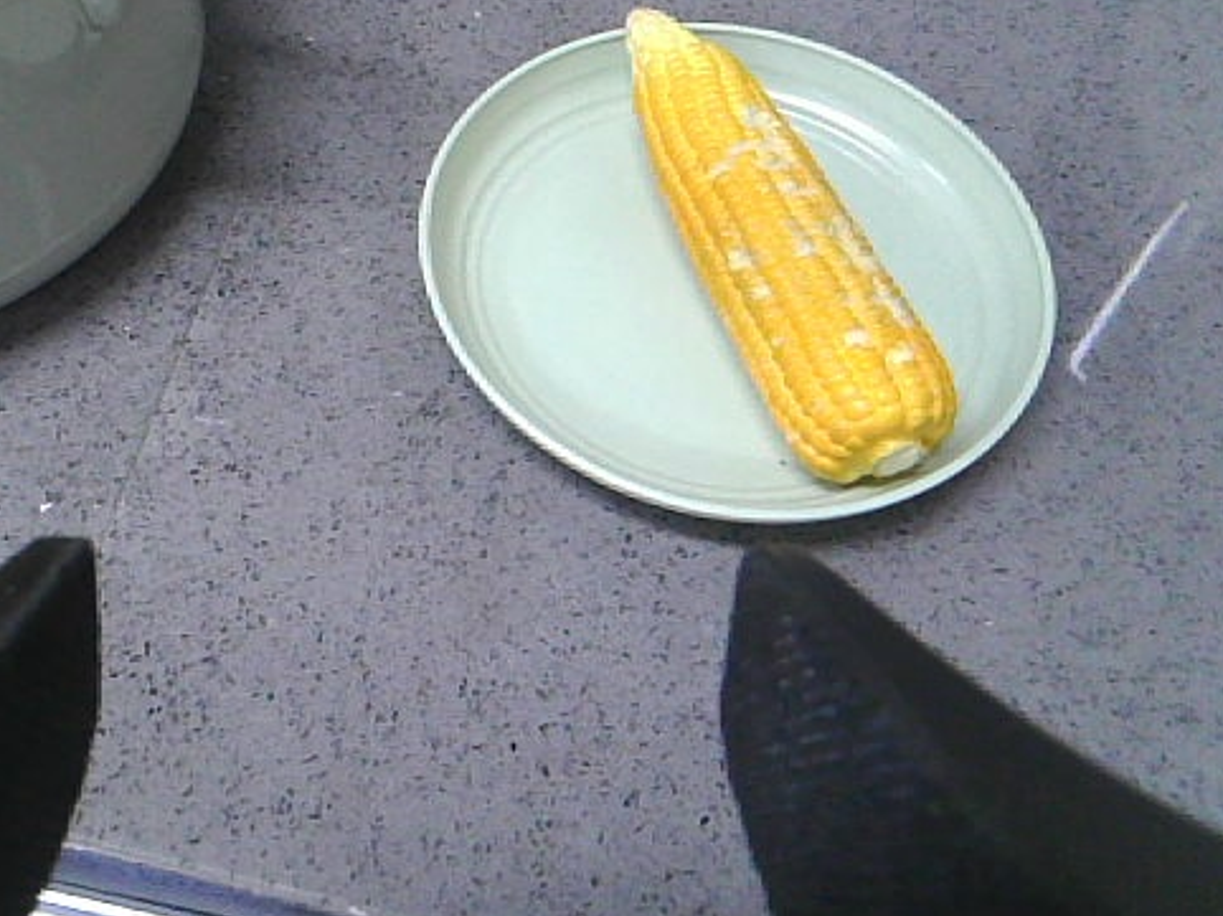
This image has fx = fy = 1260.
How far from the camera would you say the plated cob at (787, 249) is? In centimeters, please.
About 36 centimeters.
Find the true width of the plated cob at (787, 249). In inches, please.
About 2 inches.
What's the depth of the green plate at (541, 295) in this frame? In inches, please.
About 16 inches.
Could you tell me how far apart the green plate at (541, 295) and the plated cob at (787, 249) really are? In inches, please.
About 3 inches.
